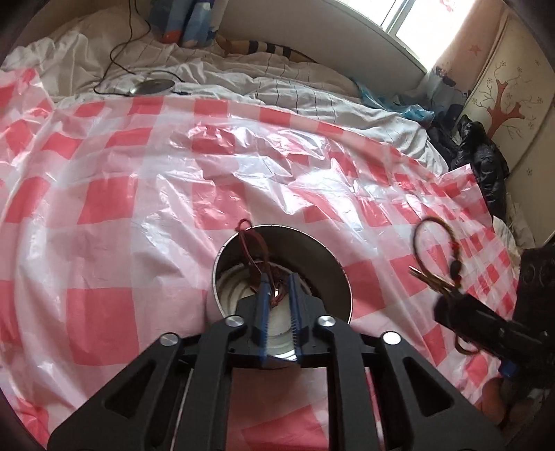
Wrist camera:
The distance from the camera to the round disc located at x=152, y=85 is 0.315 metres.
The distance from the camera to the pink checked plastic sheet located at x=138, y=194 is 0.161 metres.
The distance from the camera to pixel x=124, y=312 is 0.110 metres.
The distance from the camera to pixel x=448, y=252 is 0.304 metres.
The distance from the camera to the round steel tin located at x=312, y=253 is 0.165 metres.
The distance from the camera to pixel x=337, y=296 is 0.148 metres.
